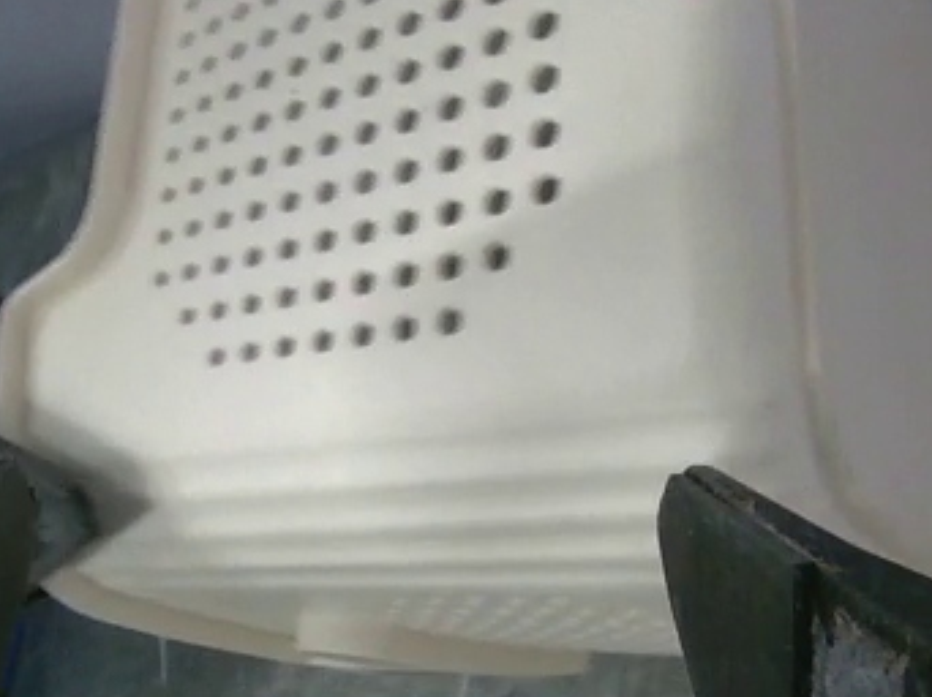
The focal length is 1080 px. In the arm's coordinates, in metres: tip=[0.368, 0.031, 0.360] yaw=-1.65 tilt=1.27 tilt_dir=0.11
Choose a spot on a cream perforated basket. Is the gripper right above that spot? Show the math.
Cream perforated basket: at (598, 151)
Going straight down, the gripper lands at: (494, 522)
Gap right in the image: about 0.027 m
Gap up in the image: about 0.057 m
Image right, in the arm's axes = (cos(yaw), sin(yaw)) = (cos(-1.65), sin(-1.65)) = (-0.079, -0.997)
Image up, in the arm's axes = (-sin(yaw), cos(yaw)) = (0.997, -0.079)
Move = gap right * image right + gap up * image up = 0.027 * (-0.079, -0.997) + 0.057 * (0.997, -0.079) = (0.055, -0.031) m
Target = tip + move = (0.368, 0.031) + (0.055, -0.031) = (0.423, 0.000) m
Length of the move = sqrt(0.055^2 + (-0.031)^2) = 0.063 m
Lined up (within 0.02 m)? 0.063 >= 0.02, so no
